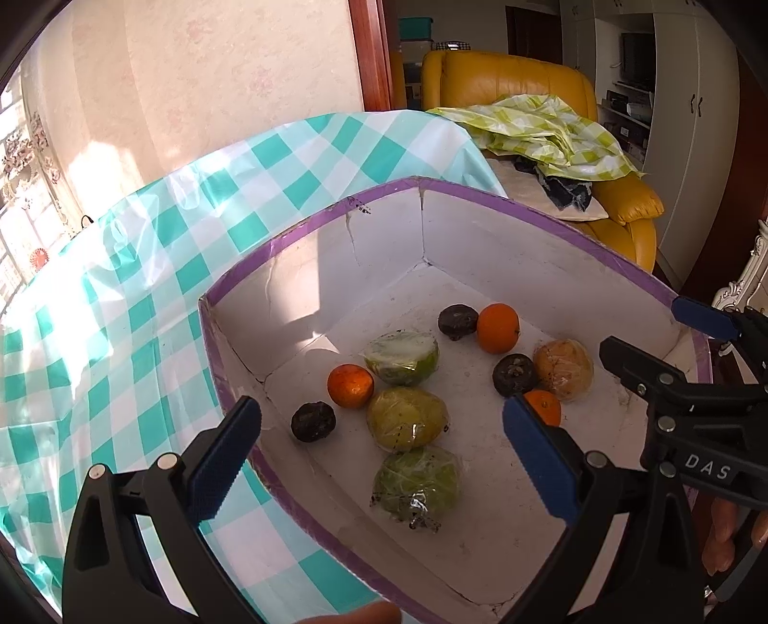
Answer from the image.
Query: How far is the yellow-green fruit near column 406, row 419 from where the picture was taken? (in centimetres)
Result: 19.3
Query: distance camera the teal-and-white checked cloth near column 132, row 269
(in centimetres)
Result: 37.6
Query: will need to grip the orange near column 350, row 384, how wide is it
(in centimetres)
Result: 3.7
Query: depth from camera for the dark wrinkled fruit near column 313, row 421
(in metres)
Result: 0.213
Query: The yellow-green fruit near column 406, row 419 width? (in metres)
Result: 0.058
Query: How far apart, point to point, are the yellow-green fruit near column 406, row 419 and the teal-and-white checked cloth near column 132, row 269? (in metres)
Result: 0.513
